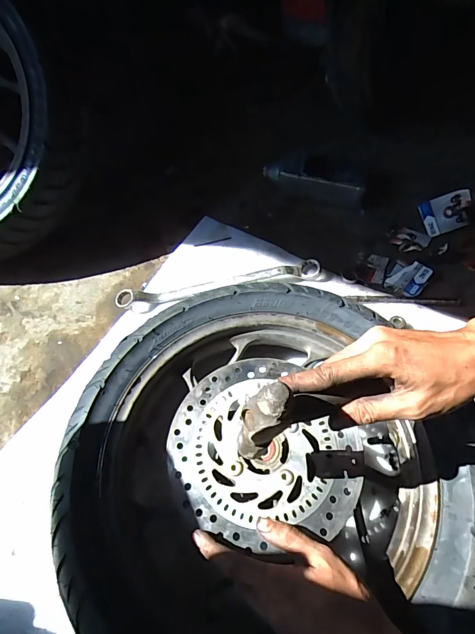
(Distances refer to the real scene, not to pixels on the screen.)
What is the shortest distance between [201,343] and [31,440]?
28.4 cm

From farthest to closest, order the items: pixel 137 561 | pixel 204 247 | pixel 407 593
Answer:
pixel 204 247
pixel 137 561
pixel 407 593

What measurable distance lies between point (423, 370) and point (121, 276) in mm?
554

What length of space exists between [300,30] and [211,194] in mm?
325

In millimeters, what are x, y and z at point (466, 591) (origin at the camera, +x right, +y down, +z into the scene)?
(210, 252, 340)

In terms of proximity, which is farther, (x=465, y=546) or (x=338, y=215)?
(x=338, y=215)

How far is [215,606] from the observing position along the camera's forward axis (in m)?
0.378

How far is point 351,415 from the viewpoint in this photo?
308 mm

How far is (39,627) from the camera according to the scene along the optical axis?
42.7 cm

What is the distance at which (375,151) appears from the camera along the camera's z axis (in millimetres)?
787

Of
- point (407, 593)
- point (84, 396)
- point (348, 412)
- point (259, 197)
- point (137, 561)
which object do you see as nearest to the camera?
point (348, 412)

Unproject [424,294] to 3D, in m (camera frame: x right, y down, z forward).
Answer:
(0.317, -0.038, 0.629)

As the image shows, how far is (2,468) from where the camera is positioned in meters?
0.513

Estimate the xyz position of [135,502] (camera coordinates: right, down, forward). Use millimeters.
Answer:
(-119, 217, 434)

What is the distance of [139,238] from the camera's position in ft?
2.434

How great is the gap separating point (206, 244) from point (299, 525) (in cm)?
49.7

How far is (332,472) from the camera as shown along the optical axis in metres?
0.397

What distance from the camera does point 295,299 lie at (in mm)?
527

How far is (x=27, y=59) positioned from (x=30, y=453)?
23.38 inches

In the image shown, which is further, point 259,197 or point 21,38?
point 259,197

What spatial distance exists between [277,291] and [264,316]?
0.042 meters

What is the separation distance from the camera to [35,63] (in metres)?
0.570

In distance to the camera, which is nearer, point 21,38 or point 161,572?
point 161,572
